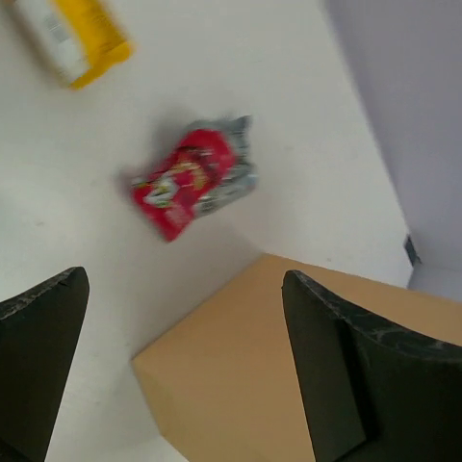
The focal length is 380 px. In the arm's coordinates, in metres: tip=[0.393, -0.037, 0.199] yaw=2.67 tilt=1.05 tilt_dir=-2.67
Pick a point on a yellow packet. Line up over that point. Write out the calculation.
Yellow packet: pixel (79, 38)
Where the gripper would land: (20, 240)
Error right in the picture ~ 0.028 m
Error up in the picture ~ 0.133 m
Picture right, in the arm's axes = (cos(yaw), sin(yaw)) = (cos(2.67), sin(2.67)) = (-0.891, 0.454)
Picture up, in the arm's axes = (-sin(yaw), cos(yaw)) = (-0.454, -0.891)
Move = error right * picture right + error up * picture up = 0.028 * (-0.891, 0.454) + 0.133 * (-0.454, -0.891) = (-0.085, -0.106) m
Target = tip + move = (0.393, -0.037) + (-0.085, -0.106) = (0.308, -0.143) m
Distance to move = sqrt((-0.085)**2 + (-0.106)**2) = 0.136 m
Already lined up (within 0.02 m)? 0.136 >= 0.02, so no
